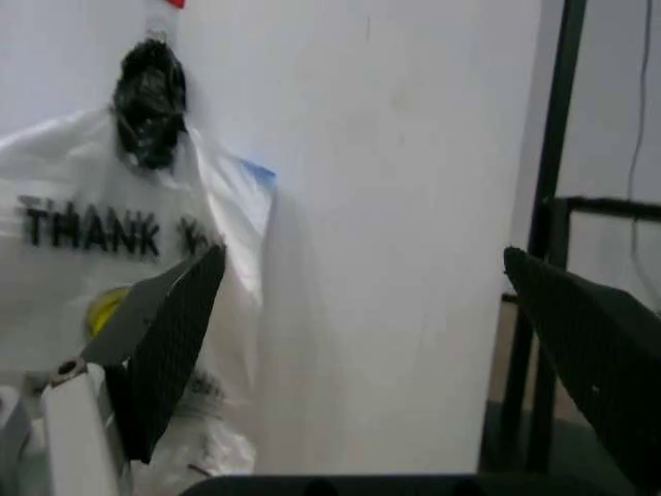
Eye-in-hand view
Seen from the camera, the bag at column 93, row 269 lies at a depth of 38.3 centimeters.
From the viewpoint of this photo, pixel column 228, row 464 is 42.3 centimeters away.
Relative to the camera, pixel column 128, row 146 sits at a depth of 38.1 centimeters.
The nearer to the camera, of pixel column 178, row 126 and pixel column 404, row 152, is pixel column 178, row 126.
For pixel column 242, row 238 versus pixel column 426, row 48, the deeper object is pixel column 426, row 48.
From the lens, pixel column 220, row 50 is about 42.1 centimeters away.
The estimated distance from pixel column 404, row 152 to the bag at column 93, row 269 is 40.1 centimeters.
